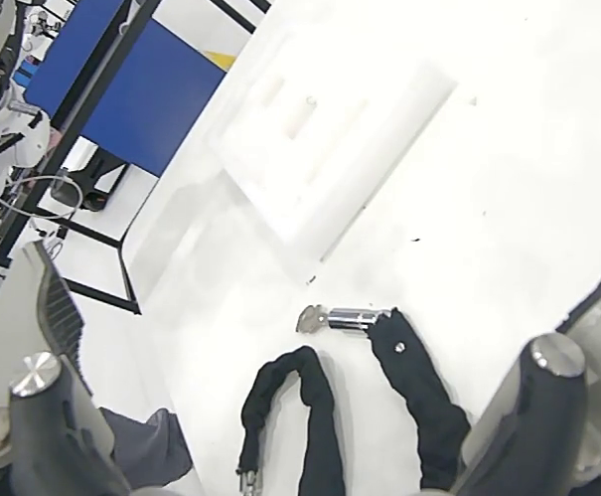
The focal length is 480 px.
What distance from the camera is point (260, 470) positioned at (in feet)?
1.33

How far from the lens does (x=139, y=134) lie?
173.2 cm

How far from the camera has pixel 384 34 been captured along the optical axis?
0.54 metres

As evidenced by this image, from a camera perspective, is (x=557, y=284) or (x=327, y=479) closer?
(x=557, y=284)

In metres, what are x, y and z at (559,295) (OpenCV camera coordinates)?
(0.156, 0.030, 0.280)

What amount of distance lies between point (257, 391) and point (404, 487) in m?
0.15

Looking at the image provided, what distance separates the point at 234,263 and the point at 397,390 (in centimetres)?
29.3

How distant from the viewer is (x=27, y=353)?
0.09 metres

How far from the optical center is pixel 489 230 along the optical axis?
335 mm

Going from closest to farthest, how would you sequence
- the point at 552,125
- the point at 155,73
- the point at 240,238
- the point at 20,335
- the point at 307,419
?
the point at 20,335, the point at 552,125, the point at 307,419, the point at 240,238, the point at 155,73

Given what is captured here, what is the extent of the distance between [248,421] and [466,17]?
425mm

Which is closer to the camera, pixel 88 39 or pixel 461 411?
pixel 461 411

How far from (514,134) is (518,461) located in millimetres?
331

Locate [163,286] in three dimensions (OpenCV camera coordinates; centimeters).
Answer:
(-19.3, 5.7, 68.7)

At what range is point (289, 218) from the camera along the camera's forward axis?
47.1 cm

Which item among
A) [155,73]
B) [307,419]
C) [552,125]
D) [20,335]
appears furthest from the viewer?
[155,73]

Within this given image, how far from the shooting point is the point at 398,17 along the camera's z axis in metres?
0.53

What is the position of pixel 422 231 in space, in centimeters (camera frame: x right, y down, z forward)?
(9.8, -1.2, 38.0)

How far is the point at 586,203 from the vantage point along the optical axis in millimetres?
288

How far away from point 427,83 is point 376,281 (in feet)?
0.62

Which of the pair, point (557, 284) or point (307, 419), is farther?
point (307, 419)

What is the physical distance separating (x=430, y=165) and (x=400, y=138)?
47mm

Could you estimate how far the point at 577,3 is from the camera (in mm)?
348
